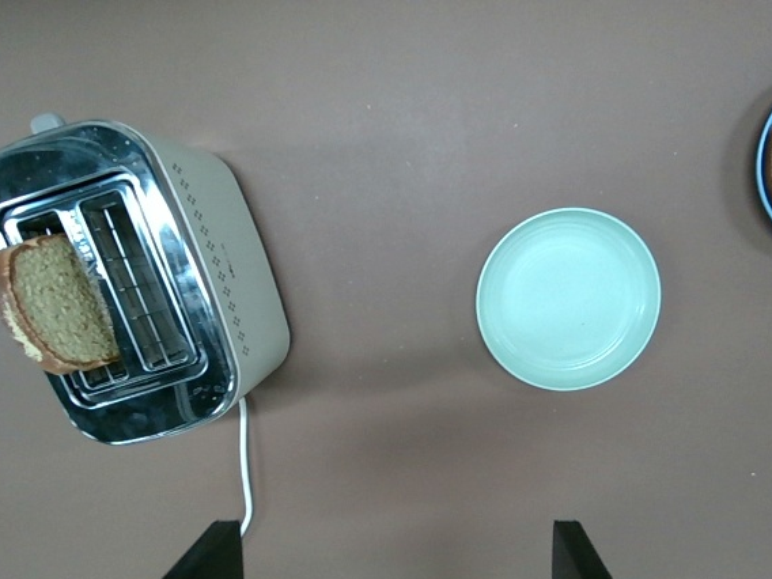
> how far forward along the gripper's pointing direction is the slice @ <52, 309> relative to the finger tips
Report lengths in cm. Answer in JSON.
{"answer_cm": 23.1}
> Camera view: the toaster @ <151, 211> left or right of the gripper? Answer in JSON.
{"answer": "left"}
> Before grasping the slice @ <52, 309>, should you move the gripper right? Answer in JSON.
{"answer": false}
